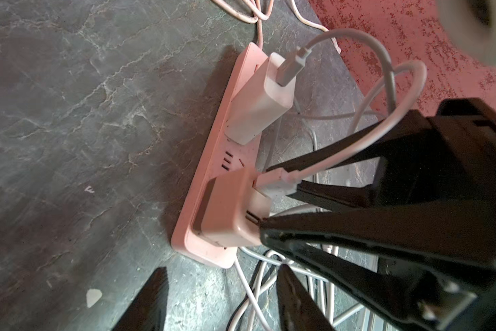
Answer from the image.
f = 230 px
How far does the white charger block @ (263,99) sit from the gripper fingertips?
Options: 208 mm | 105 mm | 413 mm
105 mm
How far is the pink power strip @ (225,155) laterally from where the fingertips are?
3 mm right
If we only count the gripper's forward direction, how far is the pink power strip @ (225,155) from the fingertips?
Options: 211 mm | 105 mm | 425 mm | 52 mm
105 mm
